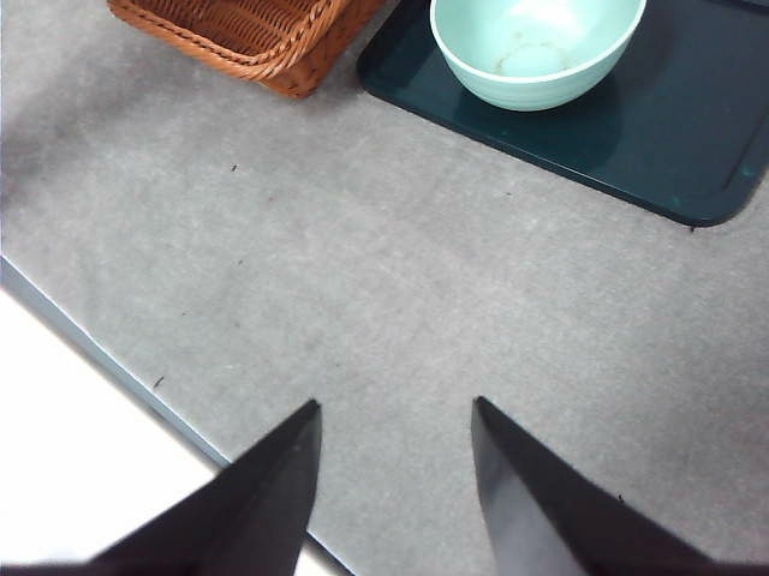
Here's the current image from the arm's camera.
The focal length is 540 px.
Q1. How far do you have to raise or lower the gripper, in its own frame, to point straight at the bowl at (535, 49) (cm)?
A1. up by 8.8

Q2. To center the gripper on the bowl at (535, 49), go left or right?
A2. right

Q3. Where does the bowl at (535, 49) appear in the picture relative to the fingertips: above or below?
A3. above

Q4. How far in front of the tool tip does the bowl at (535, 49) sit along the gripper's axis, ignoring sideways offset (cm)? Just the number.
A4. 29.2

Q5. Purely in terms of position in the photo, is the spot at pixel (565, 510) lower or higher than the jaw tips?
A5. lower

